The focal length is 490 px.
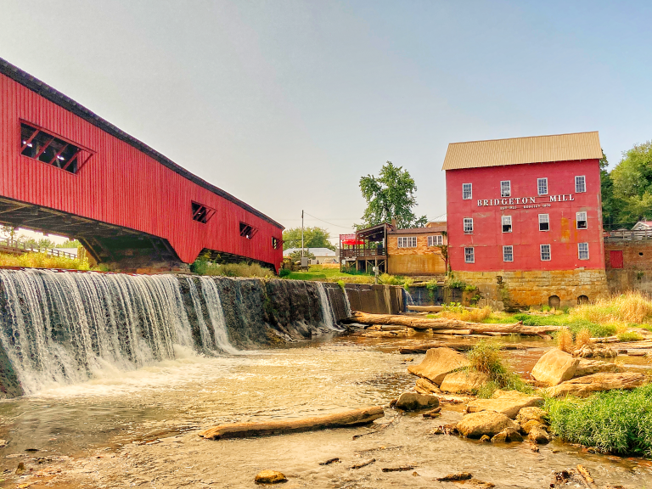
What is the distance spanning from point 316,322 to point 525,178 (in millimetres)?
20340

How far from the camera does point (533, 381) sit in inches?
371

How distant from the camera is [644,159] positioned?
47552mm

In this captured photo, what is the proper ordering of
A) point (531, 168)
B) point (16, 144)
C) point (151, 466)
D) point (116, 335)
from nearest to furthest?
point (151, 466), point (116, 335), point (16, 144), point (531, 168)

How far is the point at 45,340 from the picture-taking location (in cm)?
1001

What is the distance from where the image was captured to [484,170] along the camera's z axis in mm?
35142

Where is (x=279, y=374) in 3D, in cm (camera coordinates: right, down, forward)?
(-104, 295, 1105)

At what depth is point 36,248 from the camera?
1069 inches

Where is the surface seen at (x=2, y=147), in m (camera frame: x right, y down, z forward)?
(-9.08, -2.73, 13.84)

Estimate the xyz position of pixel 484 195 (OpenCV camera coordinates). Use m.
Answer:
(11.42, -3.52, 35.02)

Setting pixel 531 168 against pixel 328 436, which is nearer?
pixel 328 436

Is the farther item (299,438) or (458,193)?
(458,193)

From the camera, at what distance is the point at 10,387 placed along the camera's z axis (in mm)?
8585

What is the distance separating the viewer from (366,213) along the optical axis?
60.6 meters

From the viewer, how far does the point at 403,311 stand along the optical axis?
110ft

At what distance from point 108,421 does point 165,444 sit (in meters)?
1.58

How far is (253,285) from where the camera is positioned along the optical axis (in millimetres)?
19162

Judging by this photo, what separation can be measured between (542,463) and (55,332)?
954 centimetres

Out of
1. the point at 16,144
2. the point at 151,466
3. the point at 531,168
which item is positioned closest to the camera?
the point at 151,466

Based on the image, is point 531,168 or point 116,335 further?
point 531,168

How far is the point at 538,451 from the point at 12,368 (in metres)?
8.76

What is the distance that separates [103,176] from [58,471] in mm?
15400

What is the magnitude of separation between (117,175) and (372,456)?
672 inches
